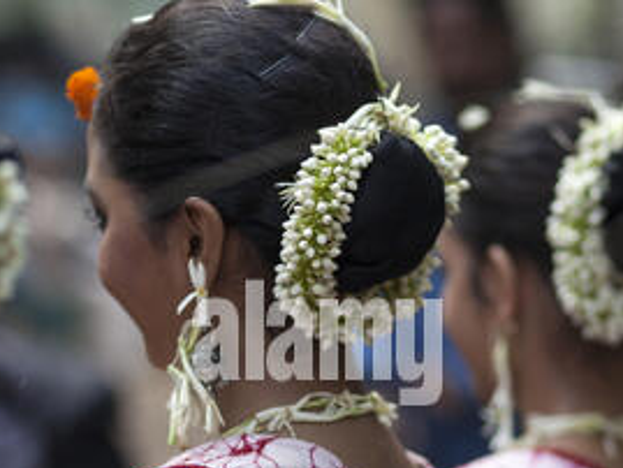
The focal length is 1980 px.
Range to the floral hair ornament near (587, 239)?
a: 2107mm
b: 1377mm
c: 3224mm
-> b
Give me the width of the dangling earring near (195, 364), please.
a: 48mm
b: 27mm
-> b
I'd like the distance from the camera to the dangling earring near (195, 364).
a: 699mm
b: 1142mm
-> b
The dangling earring near (195, 364) — how long is it?
a: 106mm
b: 166mm
c: 408mm
d: 260mm
-> a
I'd like to know the distance between the floral hair ornament near (587, 239) and the string of white flowers near (334, 214).
a: 326mm
b: 194mm
-> a
